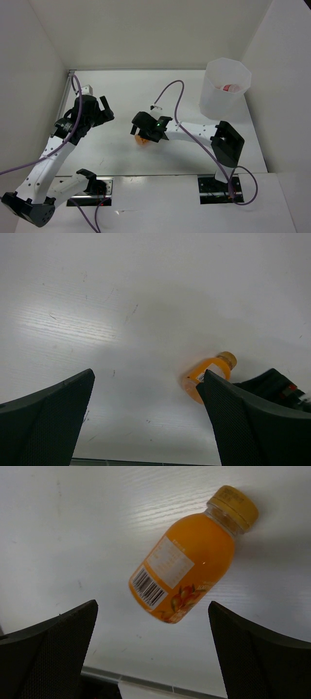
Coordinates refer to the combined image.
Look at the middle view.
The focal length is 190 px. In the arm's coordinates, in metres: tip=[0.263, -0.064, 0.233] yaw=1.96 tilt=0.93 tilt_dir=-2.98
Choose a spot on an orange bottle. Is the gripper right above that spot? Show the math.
Orange bottle: pixel (213, 364)
Where the gripper would land: (119, 361)
Gap right in the picture ≈ 0.171 m
Gap up in the picture ≈ -0.004 m
Picture right, in the arm's axes = (cos(yaw), sin(yaw)) = (cos(1.96), sin(1.96)) = (-0.379, 0.925)
Picture up, in the arm's axes = (-sin(yaw), cos(yaw)) = (-0.925, -0.379)
Move = gap right × picture right + gap up × picture up = 0.171 × (-0.379, 0.925) + (-0.004) × (-0.925, -0.379) = (-0.061, 0.160) m
Goal = tip + move = (0.263, -0.064) + (-0.061, 0.160) = (0.202, 0.096) m
Length of the move = √((-0.061)² + 0.160²) = 0.171 m
Lined up (within 0.02 m)? 0.171 ≥ 0.02, so no
